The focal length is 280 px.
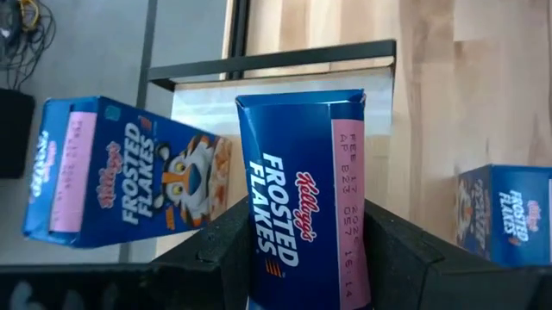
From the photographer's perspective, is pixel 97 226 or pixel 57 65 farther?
pixel 57 65

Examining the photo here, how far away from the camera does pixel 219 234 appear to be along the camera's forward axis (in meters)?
0.072

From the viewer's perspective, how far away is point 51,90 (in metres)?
1.975

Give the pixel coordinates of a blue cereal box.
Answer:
(301, 214)

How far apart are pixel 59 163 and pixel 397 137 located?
0.316 meters

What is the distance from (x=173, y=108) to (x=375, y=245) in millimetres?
233

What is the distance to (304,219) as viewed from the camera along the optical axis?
80 mm

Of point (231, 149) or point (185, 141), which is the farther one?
point (231, 149)

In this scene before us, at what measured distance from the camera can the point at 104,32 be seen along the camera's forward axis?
184.3 cm

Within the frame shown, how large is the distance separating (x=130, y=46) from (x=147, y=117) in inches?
75.81

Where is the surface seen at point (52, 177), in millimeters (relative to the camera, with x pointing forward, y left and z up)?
(126, 103, -9)

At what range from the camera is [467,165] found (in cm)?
30.1

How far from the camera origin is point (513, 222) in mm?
182

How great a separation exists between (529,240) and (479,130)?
0.520ft

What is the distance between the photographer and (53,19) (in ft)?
6.762

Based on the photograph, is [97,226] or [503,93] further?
[503,93]

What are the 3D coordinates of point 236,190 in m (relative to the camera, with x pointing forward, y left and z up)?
(0.232, 0.035, -0.027)

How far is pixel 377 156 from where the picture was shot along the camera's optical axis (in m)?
0.196
